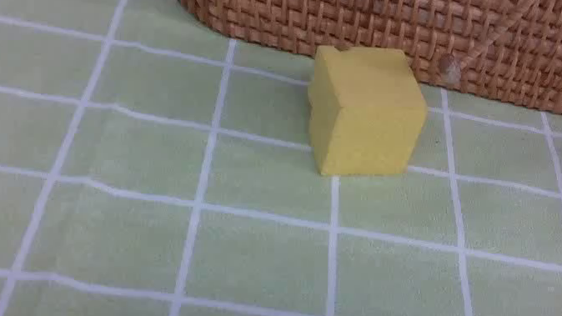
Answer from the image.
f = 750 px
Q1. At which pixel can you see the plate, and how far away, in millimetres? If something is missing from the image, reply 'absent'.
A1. absent

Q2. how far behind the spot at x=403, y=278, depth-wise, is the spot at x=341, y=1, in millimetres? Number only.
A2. 47

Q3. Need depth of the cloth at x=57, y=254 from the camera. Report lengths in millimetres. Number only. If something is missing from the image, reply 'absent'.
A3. 235

